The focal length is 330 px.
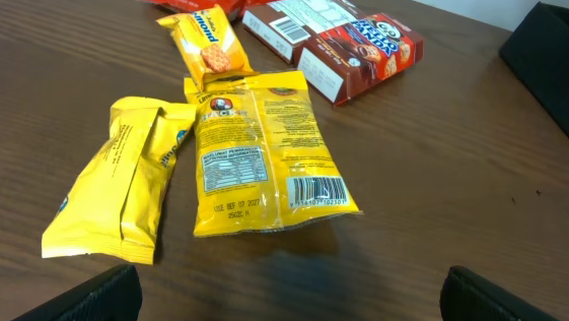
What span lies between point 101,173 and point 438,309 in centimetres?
24.0

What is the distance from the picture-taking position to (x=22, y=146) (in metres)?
0.23

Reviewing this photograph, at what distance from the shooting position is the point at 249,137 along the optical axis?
24.1cm

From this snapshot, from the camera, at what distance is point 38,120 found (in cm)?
24.8

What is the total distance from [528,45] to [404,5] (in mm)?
189

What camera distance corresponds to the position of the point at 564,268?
267mm

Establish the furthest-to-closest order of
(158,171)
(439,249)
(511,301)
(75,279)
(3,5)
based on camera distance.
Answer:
(3,5) > (439,249) > (158,171) > (75,279) > (511,301)

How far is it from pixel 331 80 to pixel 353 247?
158mm

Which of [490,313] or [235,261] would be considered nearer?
[490,313]

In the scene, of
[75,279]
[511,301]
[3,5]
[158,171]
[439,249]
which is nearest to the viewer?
[511,301]

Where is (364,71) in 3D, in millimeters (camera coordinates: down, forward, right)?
(-84, 313, 76)

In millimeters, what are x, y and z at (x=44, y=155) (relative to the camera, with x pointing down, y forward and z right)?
(-3, 231, -168)

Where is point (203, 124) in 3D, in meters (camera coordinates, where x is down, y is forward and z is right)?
(-0.027, 0.248, -0.061)

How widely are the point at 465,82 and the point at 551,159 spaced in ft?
0.43

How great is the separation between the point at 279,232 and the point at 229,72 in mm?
152

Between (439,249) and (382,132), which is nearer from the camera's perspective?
(439,249)

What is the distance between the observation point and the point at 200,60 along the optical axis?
0.939 ft

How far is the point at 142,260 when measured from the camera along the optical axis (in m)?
0.20

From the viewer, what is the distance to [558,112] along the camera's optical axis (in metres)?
0.40

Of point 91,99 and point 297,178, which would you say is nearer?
point 297,178

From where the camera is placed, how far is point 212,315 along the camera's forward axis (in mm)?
192

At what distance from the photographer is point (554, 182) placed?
0.33 m
